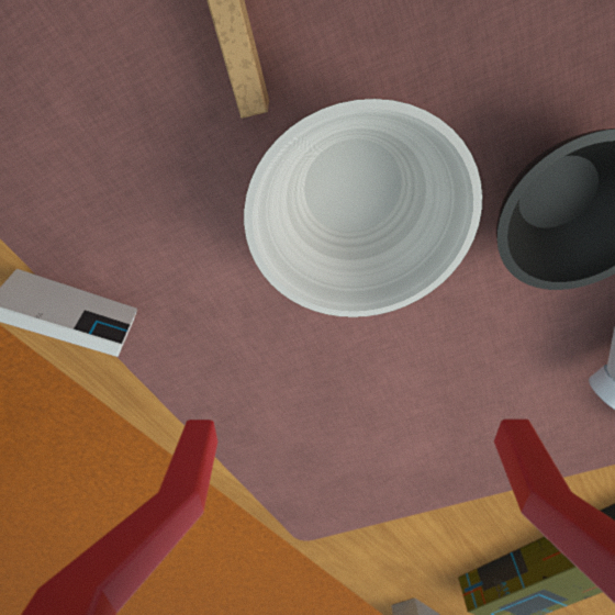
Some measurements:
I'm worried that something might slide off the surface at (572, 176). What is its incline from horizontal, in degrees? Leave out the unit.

0

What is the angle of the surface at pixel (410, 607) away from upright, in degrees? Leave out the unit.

1

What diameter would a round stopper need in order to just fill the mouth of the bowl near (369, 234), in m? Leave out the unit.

0.098

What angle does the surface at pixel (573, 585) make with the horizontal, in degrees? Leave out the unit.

0

